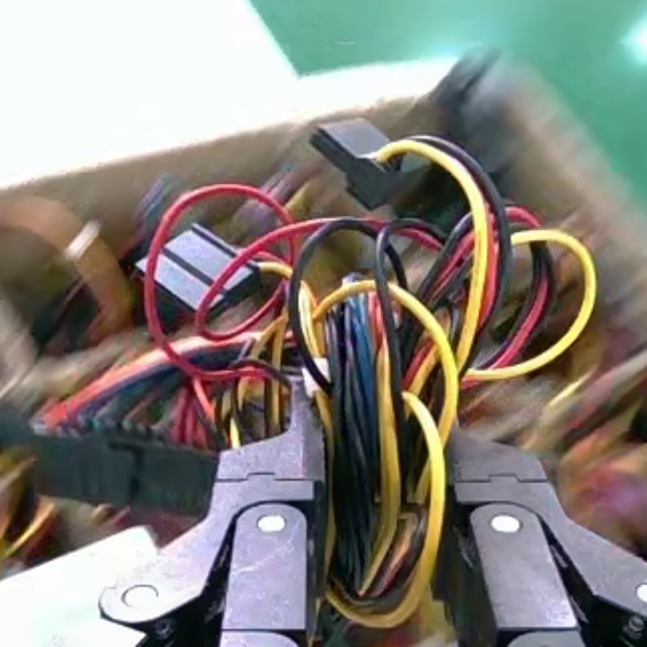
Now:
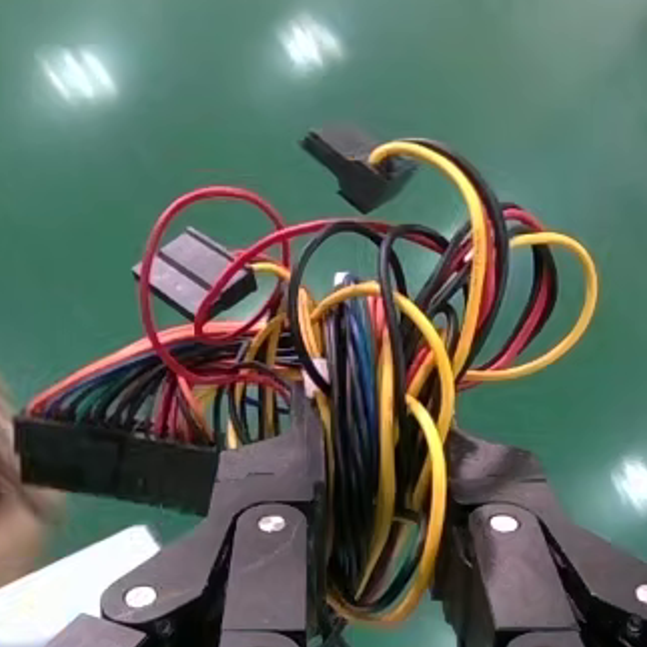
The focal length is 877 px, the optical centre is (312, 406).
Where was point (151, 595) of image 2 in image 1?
on the gripper
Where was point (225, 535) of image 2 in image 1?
on the gripper
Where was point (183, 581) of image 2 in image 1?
on the gripper
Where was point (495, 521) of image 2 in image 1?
on the gripper
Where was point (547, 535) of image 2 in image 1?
on the gripper
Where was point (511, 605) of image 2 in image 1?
on the gripper
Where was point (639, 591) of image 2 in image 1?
on the gripper
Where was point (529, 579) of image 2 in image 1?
on the gripper
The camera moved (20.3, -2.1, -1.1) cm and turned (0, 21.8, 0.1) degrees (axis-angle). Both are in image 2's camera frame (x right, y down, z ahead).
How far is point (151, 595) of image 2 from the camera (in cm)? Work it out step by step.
Same point in image 1: it moves with the camera, so can't triangulate
Estimated depth: about 10.1 cm
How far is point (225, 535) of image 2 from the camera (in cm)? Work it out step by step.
Same point in image 1: it moves with the camera, so can't triangulate
Estimated depth: about 11.3 cm
